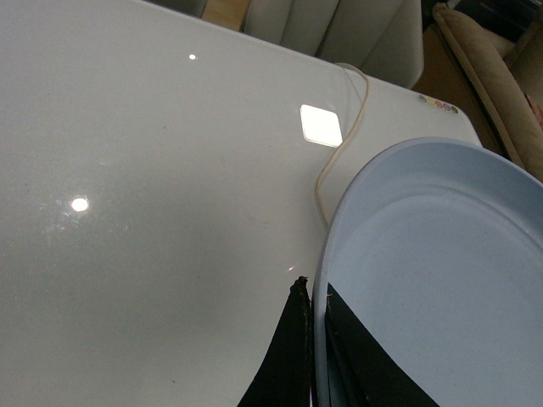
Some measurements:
Which is closest to the camera between the plate at (441, 270) and pixel (417, 25)? the plate at (441, 270)
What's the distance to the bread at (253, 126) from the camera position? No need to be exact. no bread in this image
